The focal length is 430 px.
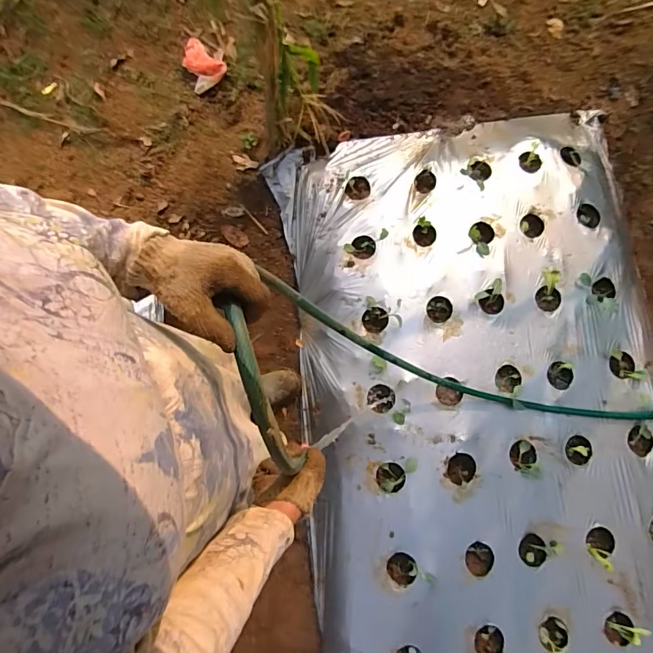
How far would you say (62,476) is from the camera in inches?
7.72

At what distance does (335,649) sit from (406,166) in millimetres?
1349

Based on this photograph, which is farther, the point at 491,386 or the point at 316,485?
the point at 491,386

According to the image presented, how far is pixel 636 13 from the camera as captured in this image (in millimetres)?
1552

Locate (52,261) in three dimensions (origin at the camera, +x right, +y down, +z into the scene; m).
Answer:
(-0.164, -0.039, 0.255)

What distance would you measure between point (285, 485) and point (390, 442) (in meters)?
0.615

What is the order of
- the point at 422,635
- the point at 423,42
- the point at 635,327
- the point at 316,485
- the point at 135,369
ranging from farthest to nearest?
the point at 423,42
the point at 635,327
the point at 422,635
the point at 316,485
the point at 135,369

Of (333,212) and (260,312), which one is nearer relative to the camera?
(260,312)

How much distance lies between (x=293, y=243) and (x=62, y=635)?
1237 millimetres

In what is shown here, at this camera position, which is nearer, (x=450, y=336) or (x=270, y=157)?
(x=450, y=336)

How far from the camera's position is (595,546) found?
1.070 meters

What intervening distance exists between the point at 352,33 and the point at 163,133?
739 millimetres

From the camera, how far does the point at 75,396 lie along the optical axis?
0.222m

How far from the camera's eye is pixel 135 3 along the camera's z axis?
148.0 cm

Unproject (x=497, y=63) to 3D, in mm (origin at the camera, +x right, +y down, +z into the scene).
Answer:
(581, -895, 1452)

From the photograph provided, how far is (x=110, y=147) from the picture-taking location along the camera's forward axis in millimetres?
1436

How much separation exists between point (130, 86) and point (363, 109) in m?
0.828

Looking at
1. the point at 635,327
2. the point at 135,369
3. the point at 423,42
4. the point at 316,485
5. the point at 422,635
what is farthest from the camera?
the point at 423,42

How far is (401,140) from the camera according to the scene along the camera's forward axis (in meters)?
1.344

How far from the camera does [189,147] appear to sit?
4.711 feet

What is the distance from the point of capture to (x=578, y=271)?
120.3cm

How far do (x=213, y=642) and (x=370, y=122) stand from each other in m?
1.376

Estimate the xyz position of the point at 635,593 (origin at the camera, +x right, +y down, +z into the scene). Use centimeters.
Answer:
(75.5, 65.3, 104.6)
